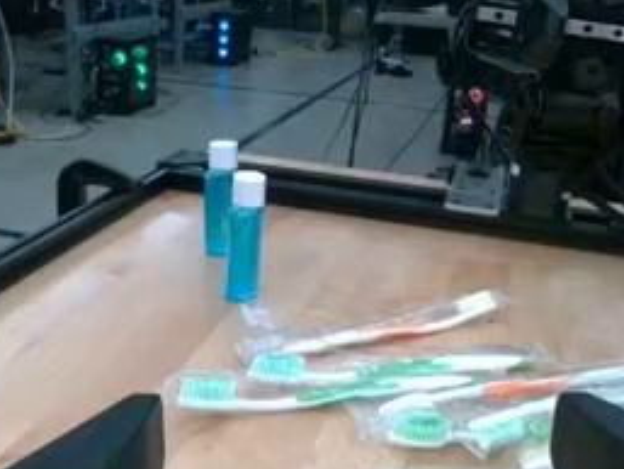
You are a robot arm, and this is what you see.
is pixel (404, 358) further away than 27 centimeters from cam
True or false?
true
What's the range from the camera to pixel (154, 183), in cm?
about 78.0 centimeters
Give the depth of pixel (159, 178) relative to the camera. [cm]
about 79.0 centimeters
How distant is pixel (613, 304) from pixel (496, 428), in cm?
about 22.9 centimeters
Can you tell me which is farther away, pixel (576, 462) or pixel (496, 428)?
pixel (496, 428)
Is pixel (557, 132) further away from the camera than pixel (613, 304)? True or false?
true
